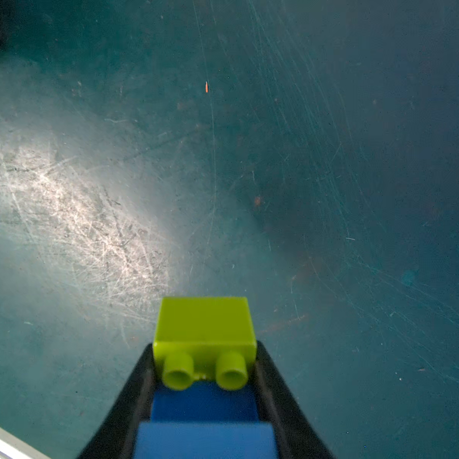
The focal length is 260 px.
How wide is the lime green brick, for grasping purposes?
1.3 inches wide.
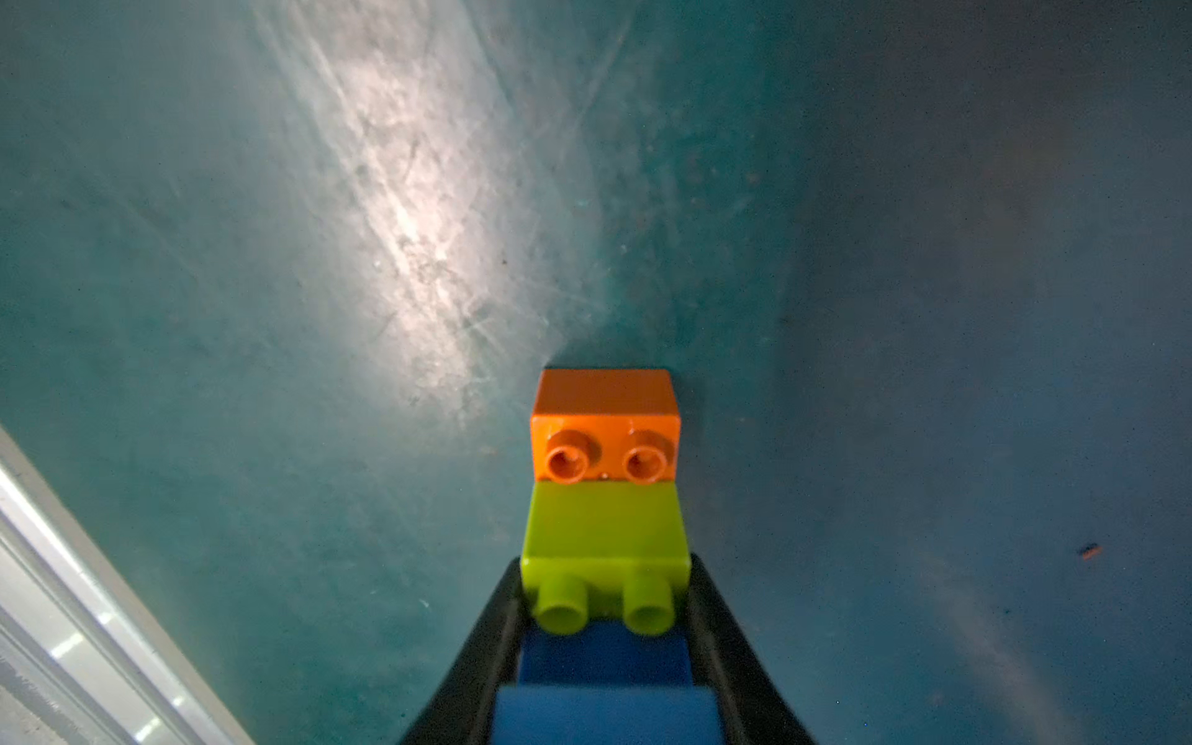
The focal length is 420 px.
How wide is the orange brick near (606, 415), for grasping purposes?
1.2 inches wide.
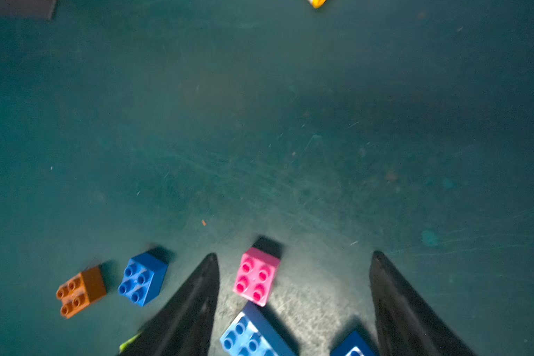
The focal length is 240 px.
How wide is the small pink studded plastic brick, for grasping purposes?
1.3 inches wide.
